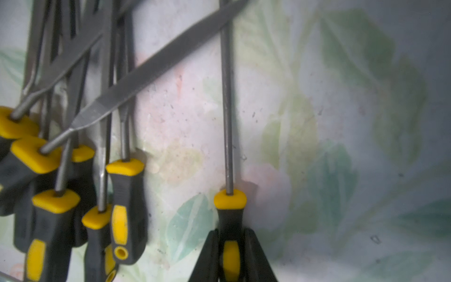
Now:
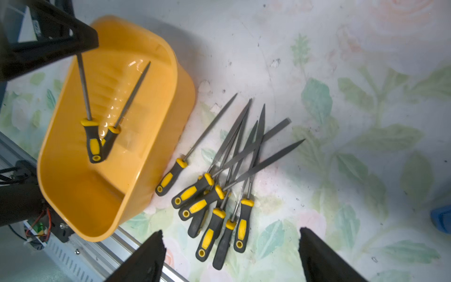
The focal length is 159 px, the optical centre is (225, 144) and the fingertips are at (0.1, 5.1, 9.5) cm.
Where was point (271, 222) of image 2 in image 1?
[187, 198]
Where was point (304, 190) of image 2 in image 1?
[244, 125]
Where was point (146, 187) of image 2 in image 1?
out of view
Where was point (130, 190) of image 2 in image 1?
out of view
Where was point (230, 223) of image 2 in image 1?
[93, 215]
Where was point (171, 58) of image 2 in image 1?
out of view
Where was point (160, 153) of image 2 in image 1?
out of view
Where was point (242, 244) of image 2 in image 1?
[127, 251]
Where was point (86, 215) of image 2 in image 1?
out of view
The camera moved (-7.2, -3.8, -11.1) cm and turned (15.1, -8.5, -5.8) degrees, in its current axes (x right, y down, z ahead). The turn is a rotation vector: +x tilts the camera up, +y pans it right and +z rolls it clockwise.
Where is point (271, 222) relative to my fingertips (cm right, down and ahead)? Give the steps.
Match in image 1: (187, 198)
Lens distortion: small
Corrected for the turn = (187, 198) rotated by (-15.1, 8.5, 5.8) degrees = (200, 245)
Disparity in x = 200 - 271 = -71 px
Pixels from centre = 200 - 225 = -25 px
Depth = (focal length * move right - pixels from centre * move ahead) / disparity = (159 * (-7.2) - (-25) * (-11.1)) / (-71) = (-1144.8 - 277.5) / (-71) = -1422.3 / (-71) = 20.0 cm
Right of the camera ~ 5.8 cm
Down from the camera ~ 9.1 cm
Offset = (right, down, depth) - fingertips = (5.8, 9.1, 20.0) - (0.1, 5.1, 9.5) = (5.7, 4.0, 10.5) cm
Between the fingers? no
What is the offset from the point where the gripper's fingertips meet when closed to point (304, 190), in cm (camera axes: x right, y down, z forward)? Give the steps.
Match in image 1: (244, 125)
Lens distortion: small
Corrected for the turn = (244, 125) rotated by (-15.1, 8.5, 5.8) degrees = (269, 171)
Disparity in x = 269 - 304 = -35 px
Pixels from centre = 269 - 225 = 44 px
Depth = (focal length * move right - pixels from centre * move ahead) / disparity = (159 * (-7.2) - 44 * (-11.1)) / (-35) = (-1144.8 - (-488.4)) / (-35) = -656.4 / (-35) = 18.8 cm
Right of the camera ~ 9.3 cm
Down from the camera ~ 5.2 cm
Offset = (right, down, depth) - fingertips = (9.3, 5.2, 18.8) - (0.1, 5.1, 9.5) = (9.2, 0.1, 9.3) cm
Between the fingers? no
